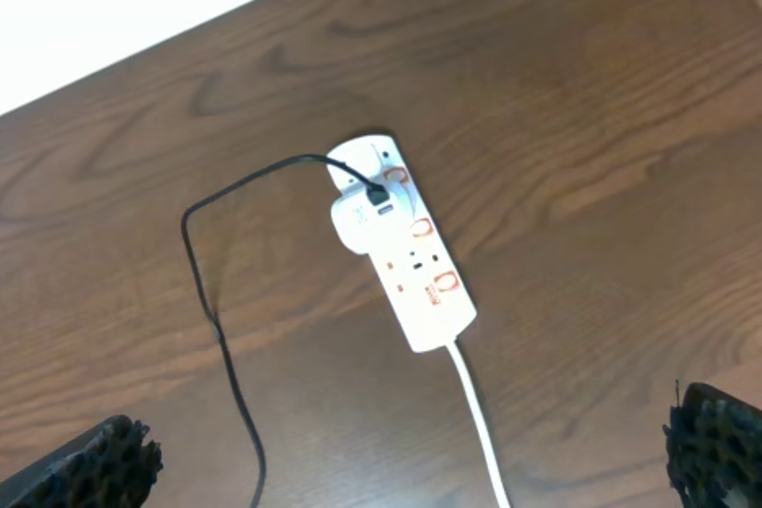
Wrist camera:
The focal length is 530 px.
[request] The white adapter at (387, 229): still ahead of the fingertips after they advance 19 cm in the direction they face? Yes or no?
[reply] yes
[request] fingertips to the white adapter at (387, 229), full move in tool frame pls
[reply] left by 0.6 cm, down by 10.0 cm, forward by 34.7 cm
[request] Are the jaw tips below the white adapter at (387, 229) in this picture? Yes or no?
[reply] yes
